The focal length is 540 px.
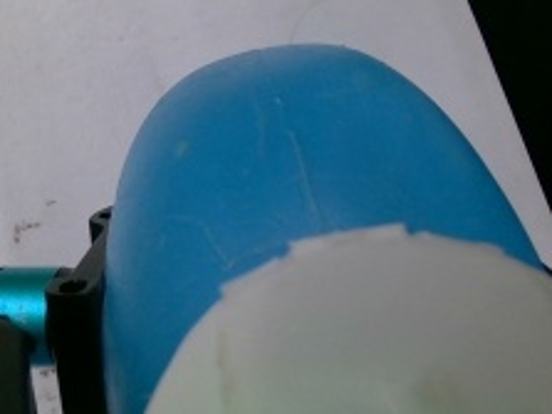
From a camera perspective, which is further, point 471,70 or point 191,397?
point 471,70

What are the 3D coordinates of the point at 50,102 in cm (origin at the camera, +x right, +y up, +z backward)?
(-11.3, 5.2, -26.6)

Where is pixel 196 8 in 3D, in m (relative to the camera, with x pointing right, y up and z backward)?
(-0.040, 0.100, -0.274)

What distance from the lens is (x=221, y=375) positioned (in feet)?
0.211

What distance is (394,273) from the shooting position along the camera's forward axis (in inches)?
2.92

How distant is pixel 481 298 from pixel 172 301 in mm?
44

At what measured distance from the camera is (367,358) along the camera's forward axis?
0.065m

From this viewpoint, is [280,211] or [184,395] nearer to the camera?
[184,395]

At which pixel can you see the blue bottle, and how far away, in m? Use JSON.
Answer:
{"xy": [293, 216], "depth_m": 0.084}

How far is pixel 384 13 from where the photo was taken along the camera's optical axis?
0.906 feet

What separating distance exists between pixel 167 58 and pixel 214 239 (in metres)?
0.207

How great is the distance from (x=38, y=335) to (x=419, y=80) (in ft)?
0.744

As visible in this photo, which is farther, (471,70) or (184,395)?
(471,70)

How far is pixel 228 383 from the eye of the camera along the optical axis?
0.064 meters

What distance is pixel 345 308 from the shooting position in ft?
0.229

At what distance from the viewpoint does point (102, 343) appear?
3.72 inches

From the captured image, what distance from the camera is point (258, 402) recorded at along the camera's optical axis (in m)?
0.061
